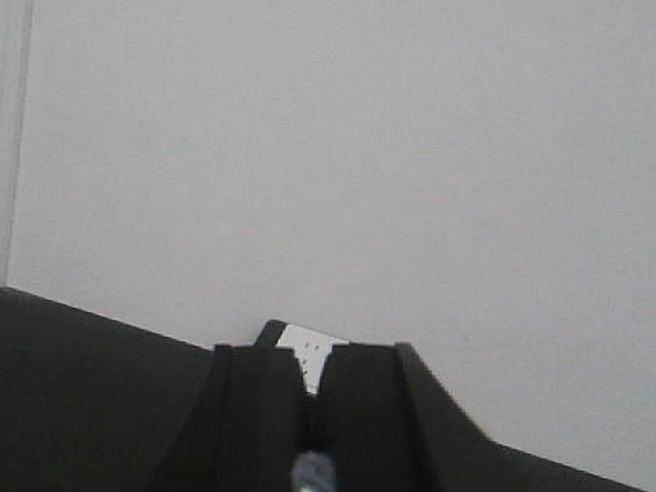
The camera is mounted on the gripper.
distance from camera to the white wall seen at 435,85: 0.849 meters.
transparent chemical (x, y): No transparent chemical visible.
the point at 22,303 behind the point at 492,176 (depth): 0.184 meters.
